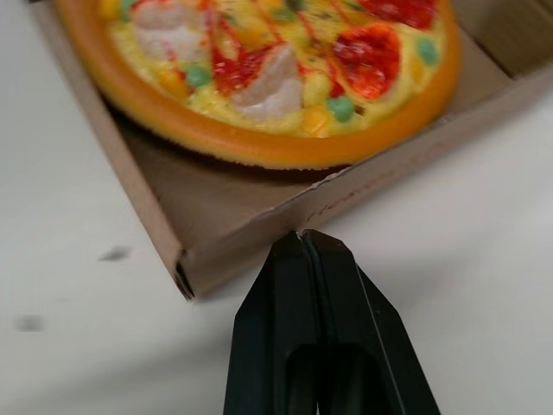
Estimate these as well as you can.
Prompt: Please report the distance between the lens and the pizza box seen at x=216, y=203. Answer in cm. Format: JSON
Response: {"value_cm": 12.5}

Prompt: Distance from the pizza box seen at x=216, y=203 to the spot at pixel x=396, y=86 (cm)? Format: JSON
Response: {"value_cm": 8.4}

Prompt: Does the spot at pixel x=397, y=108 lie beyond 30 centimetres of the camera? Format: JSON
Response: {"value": false}

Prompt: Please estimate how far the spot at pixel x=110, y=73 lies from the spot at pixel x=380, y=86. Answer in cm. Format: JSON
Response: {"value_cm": 9.9}

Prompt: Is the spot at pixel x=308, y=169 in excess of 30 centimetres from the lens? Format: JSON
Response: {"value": false}

